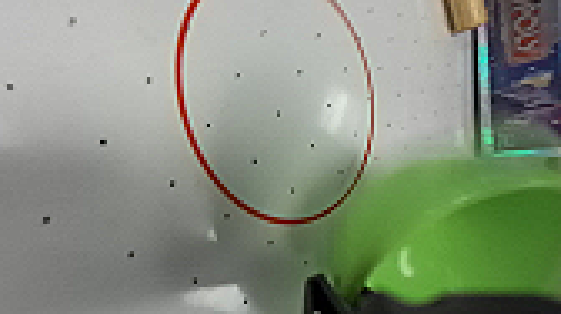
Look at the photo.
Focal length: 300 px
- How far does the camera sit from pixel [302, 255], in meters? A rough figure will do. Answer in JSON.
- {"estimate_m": 0.15}
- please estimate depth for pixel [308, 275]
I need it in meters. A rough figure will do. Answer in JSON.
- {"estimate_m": 0.15}
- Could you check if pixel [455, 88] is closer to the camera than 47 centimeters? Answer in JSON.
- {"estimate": true}
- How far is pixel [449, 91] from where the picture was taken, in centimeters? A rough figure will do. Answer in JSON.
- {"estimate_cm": 26}
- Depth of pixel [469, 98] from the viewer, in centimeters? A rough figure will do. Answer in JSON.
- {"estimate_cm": 29}
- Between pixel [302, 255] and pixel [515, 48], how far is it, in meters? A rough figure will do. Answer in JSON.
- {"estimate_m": 0.28}
